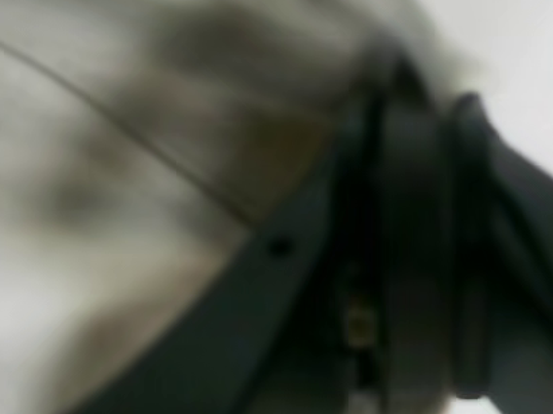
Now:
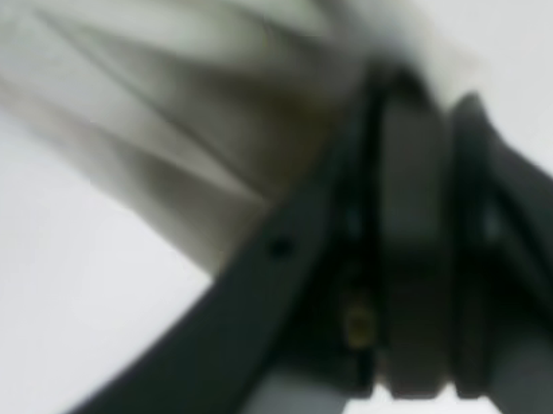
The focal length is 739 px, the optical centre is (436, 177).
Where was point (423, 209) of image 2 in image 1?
on the gripper
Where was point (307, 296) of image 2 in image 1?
on the gripper
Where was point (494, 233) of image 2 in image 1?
on the gripper
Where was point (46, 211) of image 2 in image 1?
out of view
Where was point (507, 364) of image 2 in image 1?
on the gripper
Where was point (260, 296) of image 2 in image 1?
on the gripper
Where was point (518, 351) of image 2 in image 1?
on the gripper
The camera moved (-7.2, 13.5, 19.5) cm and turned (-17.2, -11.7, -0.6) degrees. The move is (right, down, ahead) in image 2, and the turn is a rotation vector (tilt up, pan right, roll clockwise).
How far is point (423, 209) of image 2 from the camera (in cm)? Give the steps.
Same point in image 1: it moves with the camera, so can't triangulate
Depth by eye ≈ 9.3 cm
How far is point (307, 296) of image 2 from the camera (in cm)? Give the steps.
Same point in image 1: it moves with the camera, so can't triangulate
Depth by eye ≈ 8.1 cm
